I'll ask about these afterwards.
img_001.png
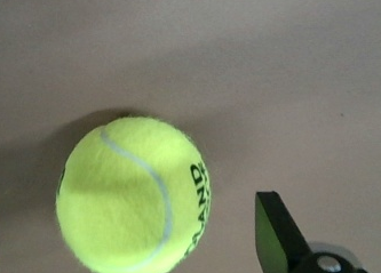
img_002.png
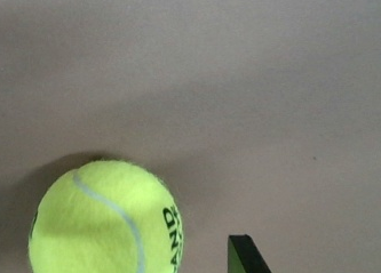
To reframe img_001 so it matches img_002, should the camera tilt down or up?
Up
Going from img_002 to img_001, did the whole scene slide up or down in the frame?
Up
